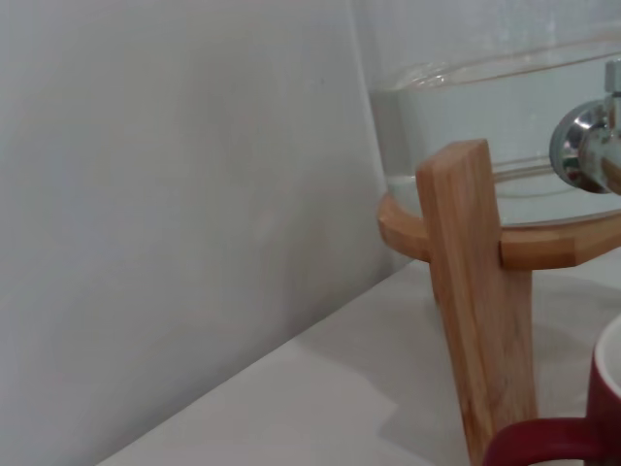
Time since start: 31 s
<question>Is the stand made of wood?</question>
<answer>Yes, it looks wooden.</answer>
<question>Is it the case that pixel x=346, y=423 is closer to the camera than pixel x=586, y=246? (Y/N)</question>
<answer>N</answer>
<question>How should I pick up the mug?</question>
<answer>Grip its handle, keeping it upright.</answer>
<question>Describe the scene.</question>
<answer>A clear glass container with a metal tap sits in a wooden stand on a white surface, next to a plain pale wall. Part of a red mug with a white interior is visible at the lower right.</answer>
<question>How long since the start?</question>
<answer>31 seconds</answer>
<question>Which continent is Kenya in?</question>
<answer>Kenya is in Africa.</answer>
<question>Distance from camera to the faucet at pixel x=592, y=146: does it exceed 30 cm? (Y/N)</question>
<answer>N</answer>
